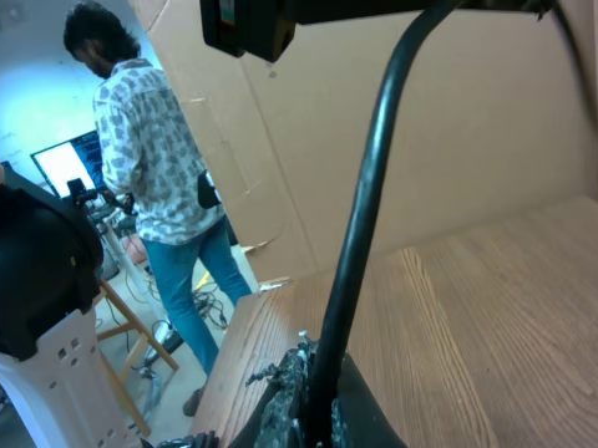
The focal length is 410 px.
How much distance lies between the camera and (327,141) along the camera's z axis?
83.4 cm

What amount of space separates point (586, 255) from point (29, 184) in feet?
2.504

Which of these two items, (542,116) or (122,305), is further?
(122,305)

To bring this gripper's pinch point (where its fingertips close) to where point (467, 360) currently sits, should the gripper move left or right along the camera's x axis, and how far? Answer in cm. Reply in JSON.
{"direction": "right", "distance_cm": 22.8}

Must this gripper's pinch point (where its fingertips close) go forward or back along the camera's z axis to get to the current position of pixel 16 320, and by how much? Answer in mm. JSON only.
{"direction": "forward", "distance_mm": 159}

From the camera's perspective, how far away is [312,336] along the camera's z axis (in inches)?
28.96

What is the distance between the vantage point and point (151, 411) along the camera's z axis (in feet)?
6.883

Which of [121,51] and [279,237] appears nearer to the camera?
[279,237]

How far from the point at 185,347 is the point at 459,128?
7.353 ft

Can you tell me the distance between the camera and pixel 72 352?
303 millimetres

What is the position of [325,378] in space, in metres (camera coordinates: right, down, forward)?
(0.005, 0.029, 0.076)

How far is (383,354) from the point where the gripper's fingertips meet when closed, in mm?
569

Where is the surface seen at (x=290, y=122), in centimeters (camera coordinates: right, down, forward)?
(-1.5, -20.6, 82.4)

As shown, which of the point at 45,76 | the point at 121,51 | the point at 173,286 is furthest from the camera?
the point at 45,76

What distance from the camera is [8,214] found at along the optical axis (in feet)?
0.909

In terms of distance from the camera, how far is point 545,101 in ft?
2.513

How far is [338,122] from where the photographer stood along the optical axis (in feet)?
2.685

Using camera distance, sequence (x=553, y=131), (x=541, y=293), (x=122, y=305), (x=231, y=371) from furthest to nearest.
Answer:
1. (x=122, y=305)
2. (x=553, y=131)
3. (x=231, y=371)
4. (x=541, y=293)

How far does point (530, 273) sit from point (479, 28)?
0.462 m

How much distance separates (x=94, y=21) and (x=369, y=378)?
162.8 cm

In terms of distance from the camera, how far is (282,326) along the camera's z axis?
0.801m

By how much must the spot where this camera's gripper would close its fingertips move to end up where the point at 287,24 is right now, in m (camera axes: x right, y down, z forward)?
(-0.011, -0.101, 0.040)

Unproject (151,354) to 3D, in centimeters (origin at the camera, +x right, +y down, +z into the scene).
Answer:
(-90.3, 80.1, 256.0)

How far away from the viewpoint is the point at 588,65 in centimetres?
72.7

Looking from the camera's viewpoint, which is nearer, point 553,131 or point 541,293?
point 541,293

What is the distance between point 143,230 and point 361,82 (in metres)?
1.256

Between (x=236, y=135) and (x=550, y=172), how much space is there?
66.5 cm
